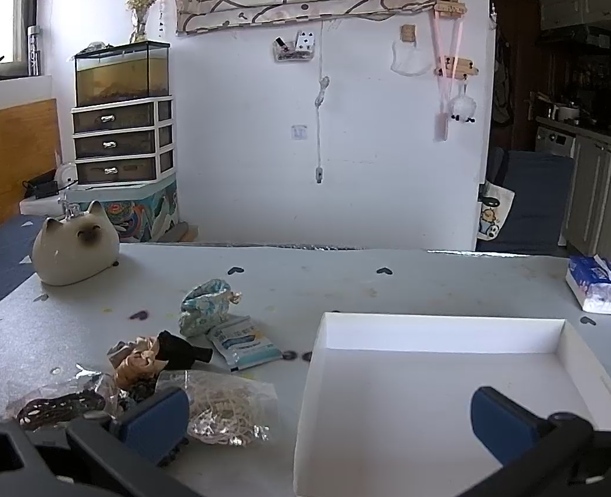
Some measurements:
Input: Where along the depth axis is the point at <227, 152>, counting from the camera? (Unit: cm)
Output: Roughly 157.9 cm.
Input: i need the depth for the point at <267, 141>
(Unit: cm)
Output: Its depth is about 154.8 cm.
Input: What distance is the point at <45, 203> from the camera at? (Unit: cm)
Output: Approximately 134.9 cm.
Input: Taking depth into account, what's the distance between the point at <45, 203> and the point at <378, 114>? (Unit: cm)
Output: roughly 121.6 cm
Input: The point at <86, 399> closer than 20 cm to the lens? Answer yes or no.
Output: no
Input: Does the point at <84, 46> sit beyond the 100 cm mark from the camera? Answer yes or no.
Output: yes
